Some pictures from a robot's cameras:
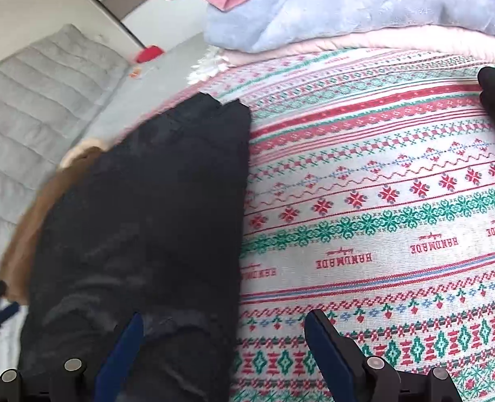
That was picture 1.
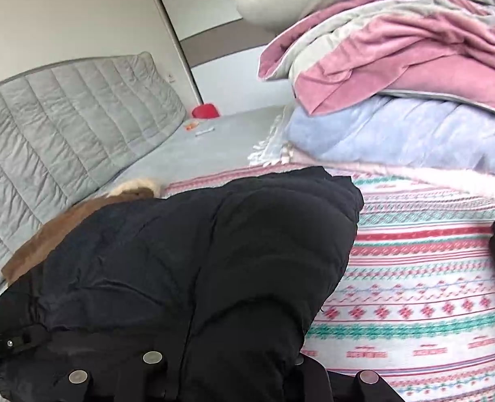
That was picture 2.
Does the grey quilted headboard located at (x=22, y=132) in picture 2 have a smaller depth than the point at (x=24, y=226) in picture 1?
No.
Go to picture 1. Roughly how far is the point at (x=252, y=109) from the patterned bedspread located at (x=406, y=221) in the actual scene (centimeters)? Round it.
25 centimetres.
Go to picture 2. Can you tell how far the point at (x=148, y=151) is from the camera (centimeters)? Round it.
123 centimetres.
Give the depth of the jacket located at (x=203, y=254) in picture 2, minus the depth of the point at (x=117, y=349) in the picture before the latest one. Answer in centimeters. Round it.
6 centimetres.
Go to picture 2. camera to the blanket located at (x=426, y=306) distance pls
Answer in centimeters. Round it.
20 centimetres.
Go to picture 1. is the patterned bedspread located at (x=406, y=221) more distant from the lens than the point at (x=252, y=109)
No.
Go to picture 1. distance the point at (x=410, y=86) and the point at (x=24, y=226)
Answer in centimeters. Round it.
81 centimetres.
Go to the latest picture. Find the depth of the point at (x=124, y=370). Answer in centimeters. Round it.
6 centimetres.
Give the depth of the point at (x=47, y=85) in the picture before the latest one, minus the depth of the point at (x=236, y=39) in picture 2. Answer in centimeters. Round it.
-106 centimetres.
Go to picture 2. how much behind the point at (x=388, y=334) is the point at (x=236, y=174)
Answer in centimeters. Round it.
45 centimetres.
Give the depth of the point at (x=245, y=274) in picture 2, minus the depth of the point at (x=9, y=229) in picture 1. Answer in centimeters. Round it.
-44 centimetres.
